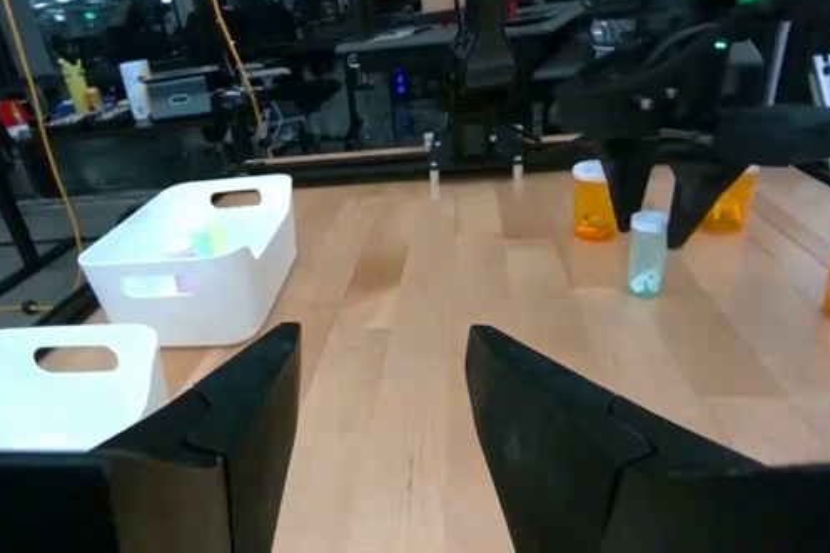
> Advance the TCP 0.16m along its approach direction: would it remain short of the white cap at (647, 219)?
yes
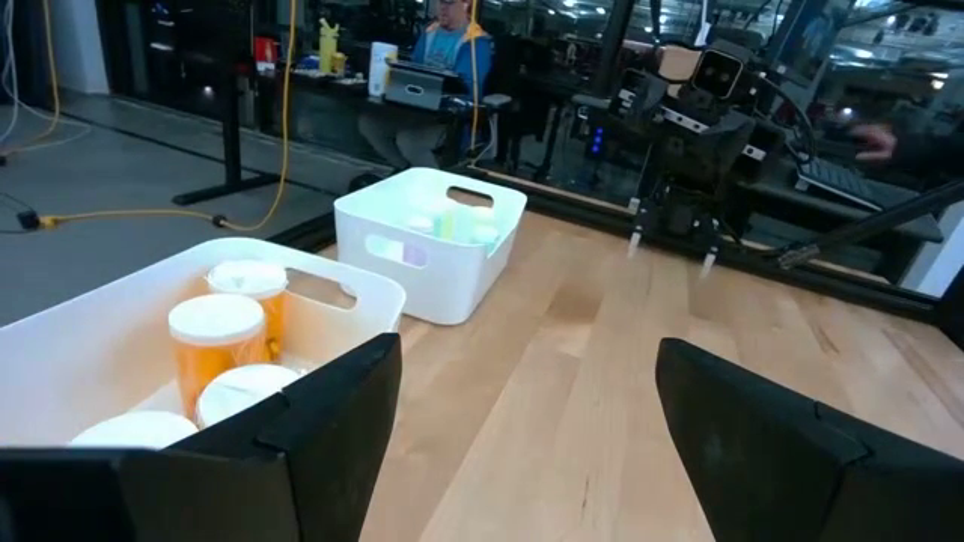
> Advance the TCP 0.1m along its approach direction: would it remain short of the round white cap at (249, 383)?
no
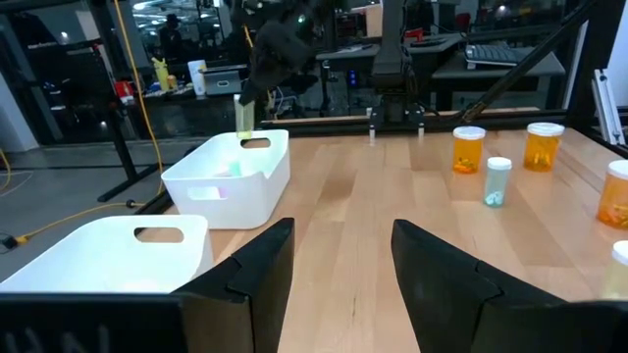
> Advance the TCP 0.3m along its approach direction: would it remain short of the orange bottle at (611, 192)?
no
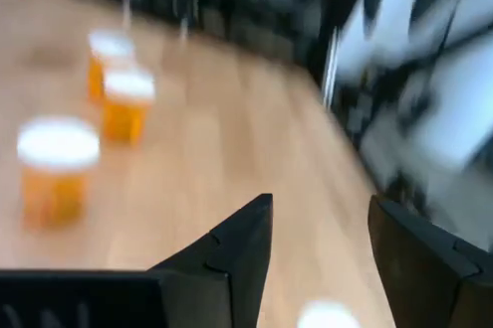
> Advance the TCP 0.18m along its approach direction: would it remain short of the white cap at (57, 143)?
no
